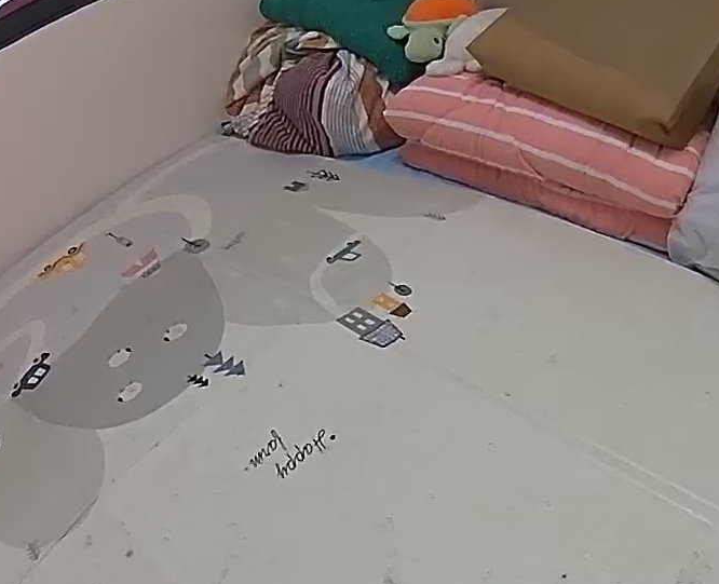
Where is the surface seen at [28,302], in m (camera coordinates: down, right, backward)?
(-0.016, -0.704, -1.285)

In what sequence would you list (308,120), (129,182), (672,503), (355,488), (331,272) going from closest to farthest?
(672,503), (355,488), (331,272), (308,120), (129,182)

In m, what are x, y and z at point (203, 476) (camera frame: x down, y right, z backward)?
(0.217, -0.199, -0.787)

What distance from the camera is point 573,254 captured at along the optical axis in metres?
1.003

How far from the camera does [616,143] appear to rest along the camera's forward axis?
0.951 m

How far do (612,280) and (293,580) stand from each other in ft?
2.056

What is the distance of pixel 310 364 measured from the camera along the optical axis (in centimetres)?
90.5

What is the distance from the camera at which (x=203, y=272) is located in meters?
1.175

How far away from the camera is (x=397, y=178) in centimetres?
130.7

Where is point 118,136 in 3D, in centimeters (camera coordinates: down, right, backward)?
(-41.0, -61.2, -156.4)

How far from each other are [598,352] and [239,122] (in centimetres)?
112.4

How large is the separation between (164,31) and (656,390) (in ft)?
4.650

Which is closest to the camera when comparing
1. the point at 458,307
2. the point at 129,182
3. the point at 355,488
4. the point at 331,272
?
the point at 355,488

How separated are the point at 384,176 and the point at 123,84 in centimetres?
73.7

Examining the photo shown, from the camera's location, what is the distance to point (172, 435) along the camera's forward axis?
857 millimetres

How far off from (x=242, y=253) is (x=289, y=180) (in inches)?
10.53

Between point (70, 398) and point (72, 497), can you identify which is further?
point (70, 398)

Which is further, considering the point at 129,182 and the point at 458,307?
the point at 129,182

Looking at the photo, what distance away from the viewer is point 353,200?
49.95 inches

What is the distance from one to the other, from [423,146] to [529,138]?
257 millimetres

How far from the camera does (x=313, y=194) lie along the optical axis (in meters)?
1.319

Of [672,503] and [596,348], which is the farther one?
[596,348]

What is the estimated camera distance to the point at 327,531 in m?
0.694
